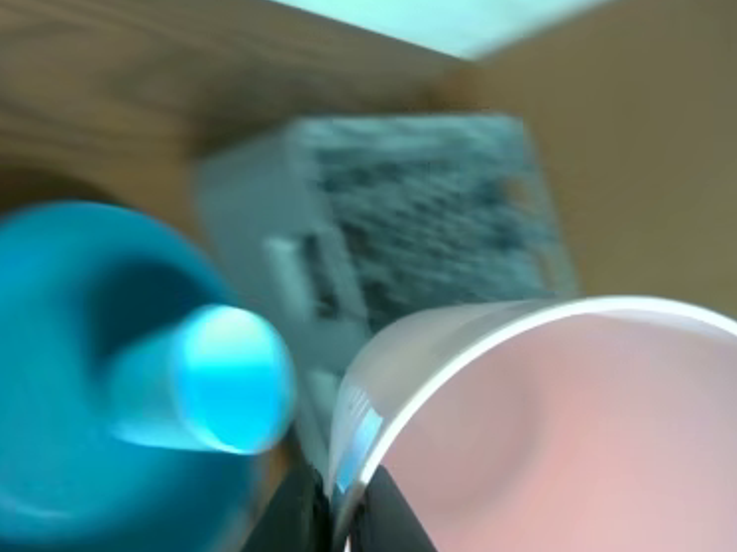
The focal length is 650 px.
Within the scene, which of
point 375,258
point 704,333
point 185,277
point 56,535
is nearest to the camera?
point 704,333

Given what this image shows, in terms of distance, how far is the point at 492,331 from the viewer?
0.270 ft

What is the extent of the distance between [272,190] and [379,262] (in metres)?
0.206

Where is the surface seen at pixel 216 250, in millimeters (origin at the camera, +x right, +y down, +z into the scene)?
(-110, -19, 460)

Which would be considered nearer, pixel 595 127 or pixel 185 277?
pixel 185 277

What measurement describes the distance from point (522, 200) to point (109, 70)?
54.8cm

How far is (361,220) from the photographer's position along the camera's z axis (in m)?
0.607

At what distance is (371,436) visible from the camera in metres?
0.080

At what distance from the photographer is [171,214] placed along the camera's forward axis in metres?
0.445

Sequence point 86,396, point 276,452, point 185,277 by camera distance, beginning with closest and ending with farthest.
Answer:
point 86,396
point 185,277
point 276,452

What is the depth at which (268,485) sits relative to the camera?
0.460 m

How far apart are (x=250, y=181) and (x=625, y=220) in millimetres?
658

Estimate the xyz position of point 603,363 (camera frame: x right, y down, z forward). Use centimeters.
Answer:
(4.3, 1.6, 12.1)

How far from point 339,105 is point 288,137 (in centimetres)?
25.7

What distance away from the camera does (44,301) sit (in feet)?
1.134

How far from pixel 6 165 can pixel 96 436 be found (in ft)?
0.529

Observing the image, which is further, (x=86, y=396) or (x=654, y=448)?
(x=86, y=396)

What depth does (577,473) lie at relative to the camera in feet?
0.430

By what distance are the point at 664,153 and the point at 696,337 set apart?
0.885m

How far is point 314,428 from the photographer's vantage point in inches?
17.77

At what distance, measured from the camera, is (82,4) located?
0.421m

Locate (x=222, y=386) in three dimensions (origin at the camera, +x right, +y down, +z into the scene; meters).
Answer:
(-0.084, 0.064, 0.369)

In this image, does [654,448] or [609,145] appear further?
[609,145]
